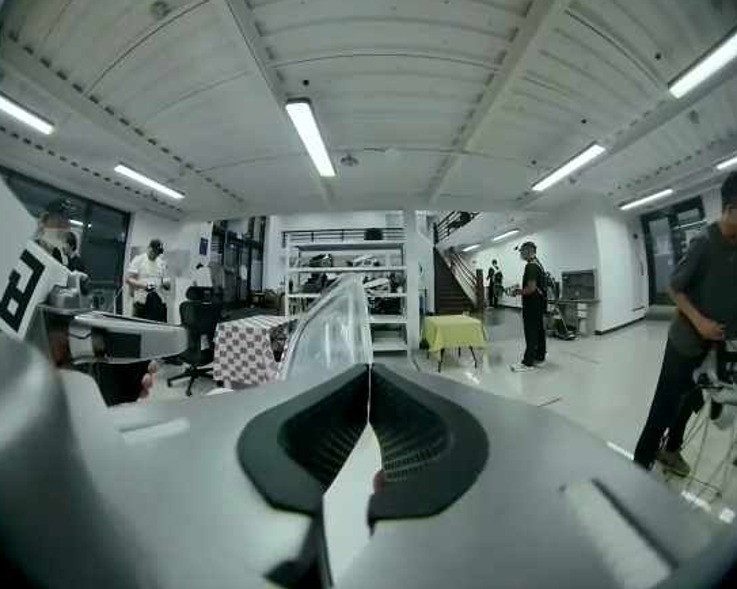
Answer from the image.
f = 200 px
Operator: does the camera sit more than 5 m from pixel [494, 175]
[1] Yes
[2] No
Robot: 2
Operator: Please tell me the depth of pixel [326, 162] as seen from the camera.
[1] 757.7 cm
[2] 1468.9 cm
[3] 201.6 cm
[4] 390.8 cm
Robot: 3
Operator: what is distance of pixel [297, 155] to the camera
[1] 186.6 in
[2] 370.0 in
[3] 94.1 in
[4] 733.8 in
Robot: 3
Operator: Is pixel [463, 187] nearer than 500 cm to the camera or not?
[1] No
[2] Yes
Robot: 2
